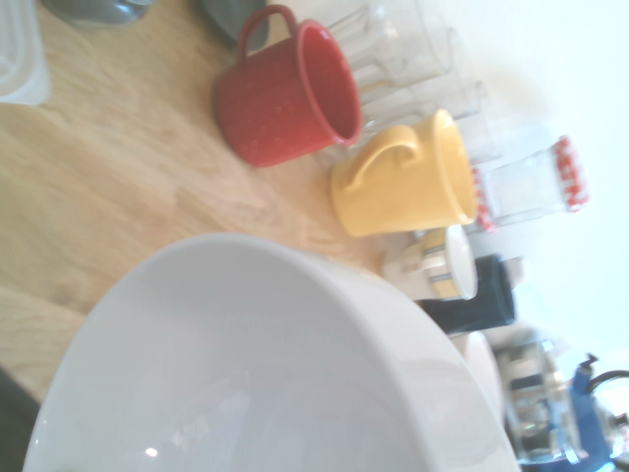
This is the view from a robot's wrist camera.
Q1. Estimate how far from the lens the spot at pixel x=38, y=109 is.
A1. Somewhere near 297 millimetres.

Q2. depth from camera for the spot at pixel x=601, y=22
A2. Somewhere near 611 millimetres.

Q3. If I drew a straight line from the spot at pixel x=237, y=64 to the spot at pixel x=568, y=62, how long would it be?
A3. My estimate is 405 millimetres.

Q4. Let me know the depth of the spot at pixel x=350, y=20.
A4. It's 550 millimetres away.

